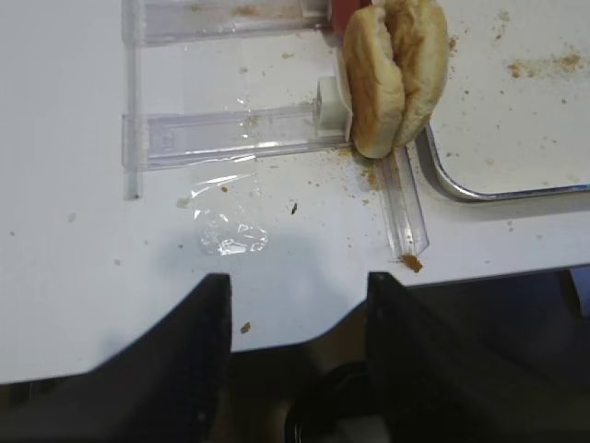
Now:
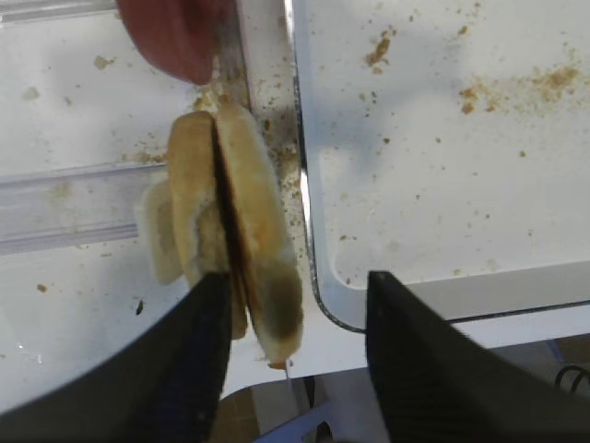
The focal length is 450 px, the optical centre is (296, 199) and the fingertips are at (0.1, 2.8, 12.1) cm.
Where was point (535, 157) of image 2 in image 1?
[574, 103]
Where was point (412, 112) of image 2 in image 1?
[479, 76]
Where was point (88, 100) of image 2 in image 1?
[275, 73]
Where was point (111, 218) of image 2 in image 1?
[280, 140]
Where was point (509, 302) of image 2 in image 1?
out of view
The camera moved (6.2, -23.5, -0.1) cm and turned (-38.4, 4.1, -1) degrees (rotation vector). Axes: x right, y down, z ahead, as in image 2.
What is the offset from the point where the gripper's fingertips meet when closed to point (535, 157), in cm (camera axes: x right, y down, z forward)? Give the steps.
Same point in image 1: (574, 103)
Lens distortion: small
Without the rotation = (574, 103) rotated by (38.4, -4.1, 1) degrees = (662, -315)
Disparity in y = -315 - 157 = -472 px
Pixels from centre = -315 - 199 = -514 px
Depth = (focal length * move down - pixels from centre * move ahead) / disparity = (450 * (-23.5) - (-514) * (-0.1)) / (-472) = (-10575 - 51.4) / (-472) = -10626.4 / (-472) = 22.5 cm
Right of the camera ≈ 11.8 cm
Down from the camera ≈ -2.1 cm
From the fingertips = (right, down, depth) - fingertips = (11.8, -2.1, 22.5) - (0.1, 2.8, 12.1) = (11.7, -4.9, 10.4) cm
Would the fingertips close on that exact spot? no
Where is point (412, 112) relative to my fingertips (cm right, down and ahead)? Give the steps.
Same point in image 1: (479, 76)
Lens distortion: small
Without the rotation = (479, 76) rotated by (38.4, -4.1, 1) degrees = (546, -389)
Disparity in y = -389 - 112 = -501 px
Pixels from centre = -389 - 199 = -588 px
Depth = (focal length * move down - pixels from centre * move ahead) / disparity = (450 * (-23.5) - (-588) * (-0.1)) / (-501) = (-10575 - 58.8) / (-501) = -10633.8 / (-501) = 21.2 cm
Right of the camera = (x - centre x) * depth / focal length = (412 - 296) * 21.2 / 450 = 5.5 cm
Down from the camera = (y - centre y) * depth / focal length = (112 - 199) * 21.2 / 450 = -4.1 cm
From the fingertips = (right, down, depth) - fingertips = (5.5, -4.1, 21.2) - (0.1, 2.8, 12.1) = (5.4, -6.9, 9.1) cm
Would the fingertips close on that exact spot? no
